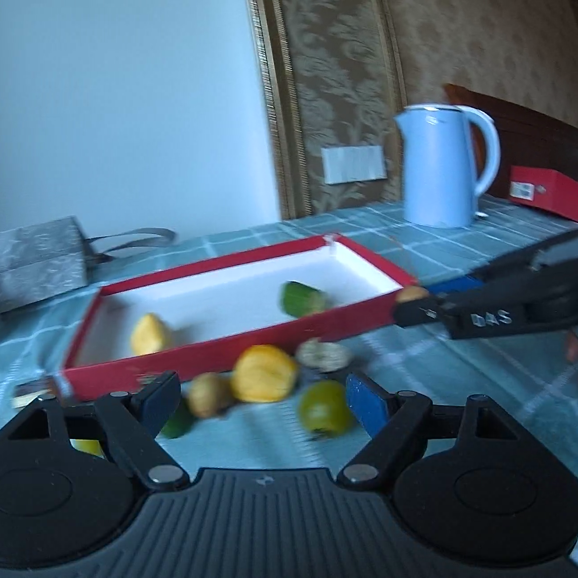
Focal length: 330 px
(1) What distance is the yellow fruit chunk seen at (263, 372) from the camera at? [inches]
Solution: About 9 in.
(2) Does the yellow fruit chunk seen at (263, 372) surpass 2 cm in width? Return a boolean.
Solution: True
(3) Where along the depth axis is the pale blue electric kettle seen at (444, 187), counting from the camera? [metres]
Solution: About 0.52 m.
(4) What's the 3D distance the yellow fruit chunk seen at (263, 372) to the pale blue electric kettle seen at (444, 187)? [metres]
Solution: About 0.51 m.
